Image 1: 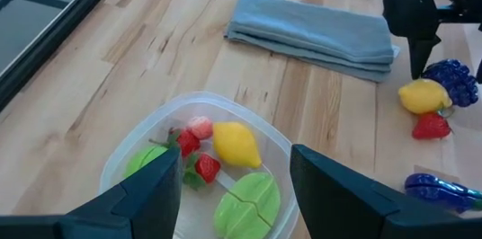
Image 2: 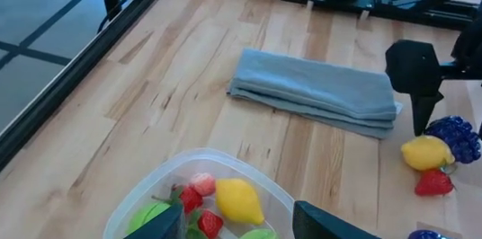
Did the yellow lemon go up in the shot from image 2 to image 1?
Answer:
Yes
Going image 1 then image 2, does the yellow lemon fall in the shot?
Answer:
Yes
